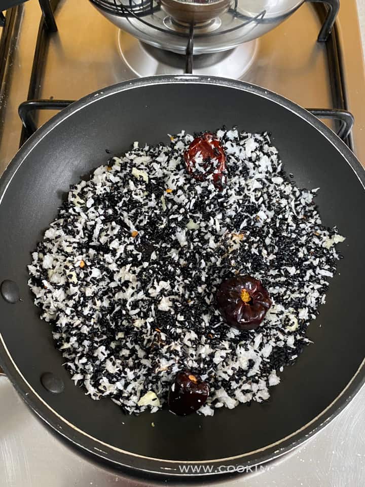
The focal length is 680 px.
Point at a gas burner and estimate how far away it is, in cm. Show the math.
Location: (176, 62)
Edge pixels: (121, 56), (252, 63)
Size in pixels = √((252 − 121)² + (63 − 56)²) = 131 px
Real size ≈ 10.1 cm
Depth = focal length × real size ÷ size in pixels = 680 × 10.1 ÷ 131 = 52.4 cm
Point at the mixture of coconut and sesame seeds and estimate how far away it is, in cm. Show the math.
Location: (176, 272)
Edge pixels: (46, 320), (320, 219)
Size in pixels = √((320 − 46)² + (320 − 219)²) = 292 px
Real size ≈ 19.0 cm
Depth = focal length × real size ÷ size in pixels = 680 × 19.0 ÷ 292 = 44.2 cm
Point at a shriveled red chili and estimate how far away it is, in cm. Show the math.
Location: (208, 158)
Edge pixels: (197, 137), (218, 188)
Size in pixels = √((218 − 197)² + (188 − 137)²) = 55 px
Real size ≈ 3.7 cm
Depth = focal length × real size ÷ size in pixels = 680 × 3.7 ÷ 55 = 45.7 cm
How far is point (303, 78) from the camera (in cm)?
53.1
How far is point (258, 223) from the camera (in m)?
0.459
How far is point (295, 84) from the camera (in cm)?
53.0
